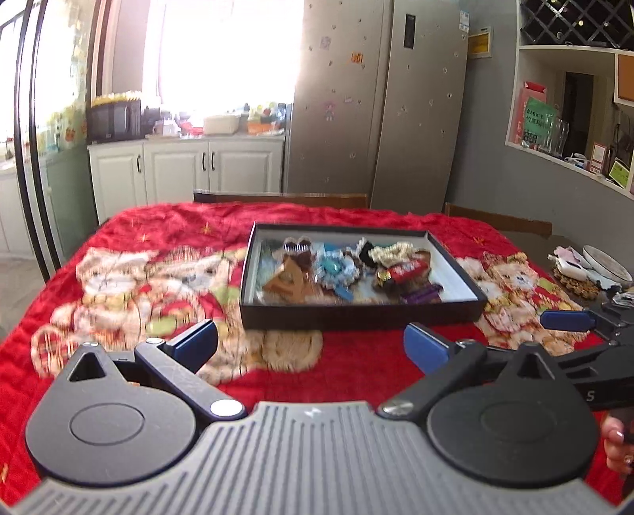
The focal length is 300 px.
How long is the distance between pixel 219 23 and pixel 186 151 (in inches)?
41.93

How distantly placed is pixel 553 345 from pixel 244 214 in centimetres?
61.3

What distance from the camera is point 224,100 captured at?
1.886 meters

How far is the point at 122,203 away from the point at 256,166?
0.981 meters

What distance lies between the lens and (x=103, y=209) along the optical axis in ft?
5.550

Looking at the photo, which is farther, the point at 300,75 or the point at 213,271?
the point at 300,75

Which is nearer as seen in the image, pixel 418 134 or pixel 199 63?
pixel 418 134

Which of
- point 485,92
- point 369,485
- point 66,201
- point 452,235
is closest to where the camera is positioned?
point 369,485

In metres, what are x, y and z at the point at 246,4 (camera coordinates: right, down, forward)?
(-0.496, -1.808, 1.550)

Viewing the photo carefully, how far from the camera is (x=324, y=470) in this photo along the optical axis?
42mm

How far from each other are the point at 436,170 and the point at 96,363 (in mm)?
1678

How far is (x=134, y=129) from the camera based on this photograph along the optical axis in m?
1.489

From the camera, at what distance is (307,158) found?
1394mm

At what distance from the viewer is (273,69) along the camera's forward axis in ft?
5.974

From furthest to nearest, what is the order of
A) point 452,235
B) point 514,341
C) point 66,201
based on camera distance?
point 66,201 → point 452,235 → point 514,341

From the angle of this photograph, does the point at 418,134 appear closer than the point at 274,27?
Yes

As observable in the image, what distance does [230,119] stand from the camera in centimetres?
166.3

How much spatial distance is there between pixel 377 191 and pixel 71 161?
2047 millimetres

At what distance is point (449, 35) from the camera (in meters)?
1.131

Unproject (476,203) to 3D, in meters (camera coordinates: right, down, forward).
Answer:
(0.867, -0.257, 1.396)

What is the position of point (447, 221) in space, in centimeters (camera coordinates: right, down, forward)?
(33.6, -7.7, 68.7)

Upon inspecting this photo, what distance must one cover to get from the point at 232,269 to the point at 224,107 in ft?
6.059

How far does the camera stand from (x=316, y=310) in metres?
0.314
